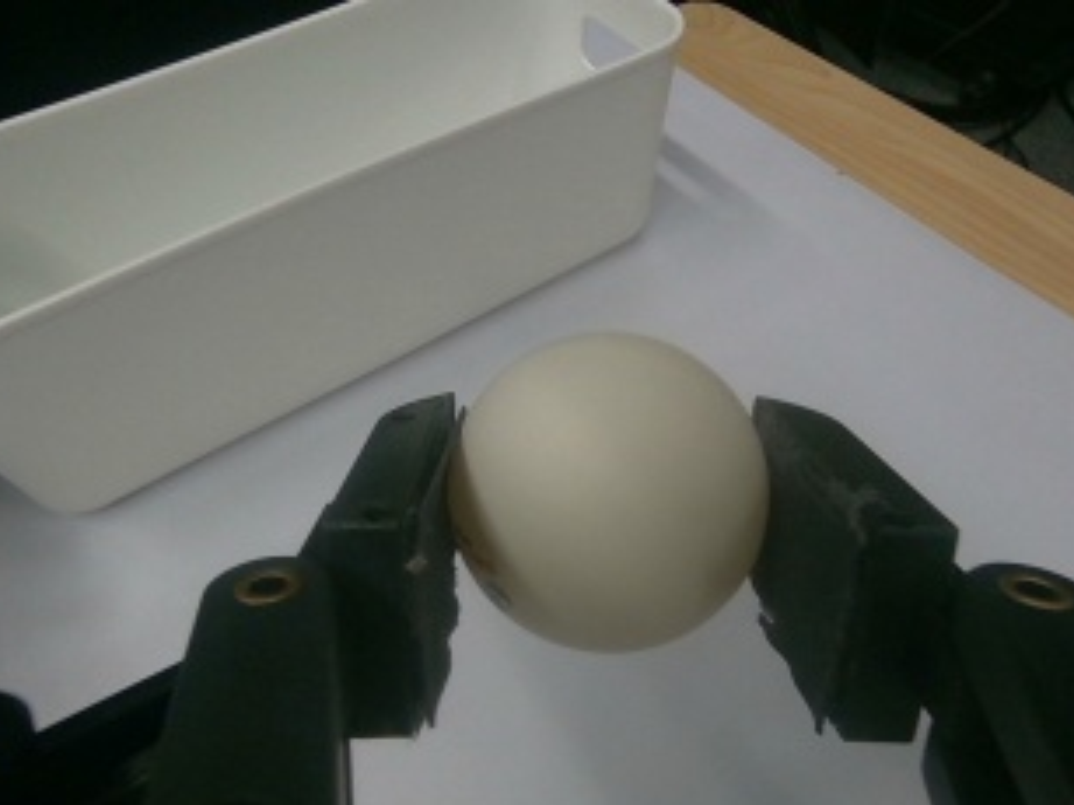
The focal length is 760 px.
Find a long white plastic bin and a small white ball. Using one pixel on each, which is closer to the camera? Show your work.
Long white plastic bin: at (201, 236), depth: about 21.2 cm
Small white ball: at (606, 491), depth: about 7.2 cm
Comparison: 7.2 < 21.2
Answer: small white ball
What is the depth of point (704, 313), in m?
0.314
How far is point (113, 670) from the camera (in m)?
0.239
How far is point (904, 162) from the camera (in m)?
0.397
